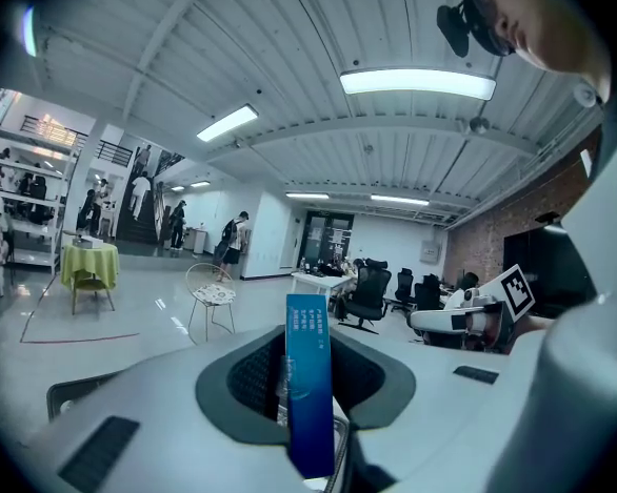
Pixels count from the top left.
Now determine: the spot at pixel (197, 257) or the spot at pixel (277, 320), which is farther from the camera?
My answer is the spot at pixel (197, 257).
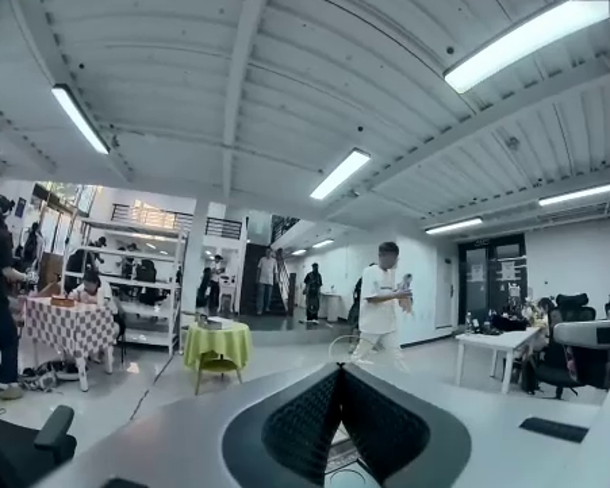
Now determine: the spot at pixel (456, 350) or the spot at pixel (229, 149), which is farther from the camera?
My answer is the spot at pixel (456, 350).
